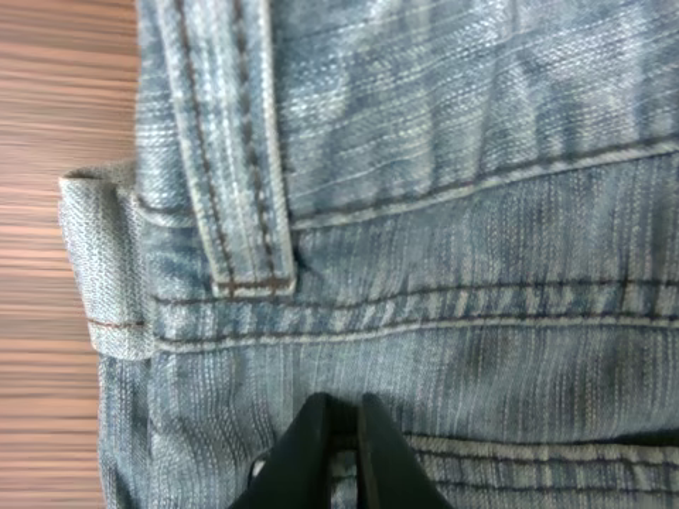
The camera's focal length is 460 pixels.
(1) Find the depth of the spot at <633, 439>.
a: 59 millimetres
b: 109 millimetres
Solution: b
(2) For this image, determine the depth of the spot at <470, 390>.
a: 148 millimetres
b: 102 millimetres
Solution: b
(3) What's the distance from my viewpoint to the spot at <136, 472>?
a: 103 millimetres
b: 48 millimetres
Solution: a
